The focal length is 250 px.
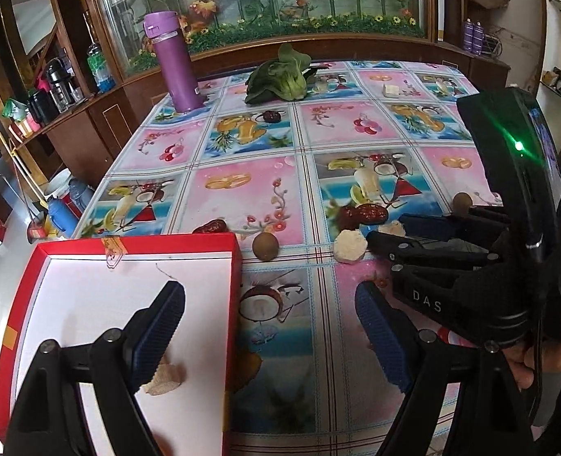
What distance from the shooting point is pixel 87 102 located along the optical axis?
961mm

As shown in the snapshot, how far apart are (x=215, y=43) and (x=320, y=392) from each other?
4.518 ft

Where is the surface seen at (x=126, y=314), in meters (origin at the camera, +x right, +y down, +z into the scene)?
(-0.126, 0.073, 0.171)

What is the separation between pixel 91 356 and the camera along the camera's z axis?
0.180 feet

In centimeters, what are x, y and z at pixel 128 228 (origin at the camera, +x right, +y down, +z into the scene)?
(-17.1, 0.2, 24.7)

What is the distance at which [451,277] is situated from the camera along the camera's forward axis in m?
0.102

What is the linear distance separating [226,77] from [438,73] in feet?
1.759

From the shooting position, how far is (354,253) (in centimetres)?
18.5

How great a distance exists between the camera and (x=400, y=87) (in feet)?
1.358

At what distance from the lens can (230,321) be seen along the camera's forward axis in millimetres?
143

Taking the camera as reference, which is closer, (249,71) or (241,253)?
(241,253)

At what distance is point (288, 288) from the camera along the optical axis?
0.618 feet

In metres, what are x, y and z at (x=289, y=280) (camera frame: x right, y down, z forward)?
(0.007, 0.041, 0.193)

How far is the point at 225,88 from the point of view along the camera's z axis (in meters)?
0.489

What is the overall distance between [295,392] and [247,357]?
42 mm

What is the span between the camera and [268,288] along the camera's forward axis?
0.626 ft

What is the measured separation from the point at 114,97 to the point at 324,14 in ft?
3.985

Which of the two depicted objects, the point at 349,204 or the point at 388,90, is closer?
the point at 349,204

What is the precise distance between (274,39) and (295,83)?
2.970 feet

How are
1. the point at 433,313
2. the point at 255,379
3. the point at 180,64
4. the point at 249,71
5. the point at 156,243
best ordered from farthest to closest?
1. the point at 249,71
2. the point at 180,64
3. the point at 156,243
4. the point at 255,379
5. the point at 433,313

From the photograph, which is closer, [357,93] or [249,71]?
[357,93]

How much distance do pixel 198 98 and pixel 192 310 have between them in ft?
1.406

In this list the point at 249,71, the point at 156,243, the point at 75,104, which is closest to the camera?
the point at 156,243
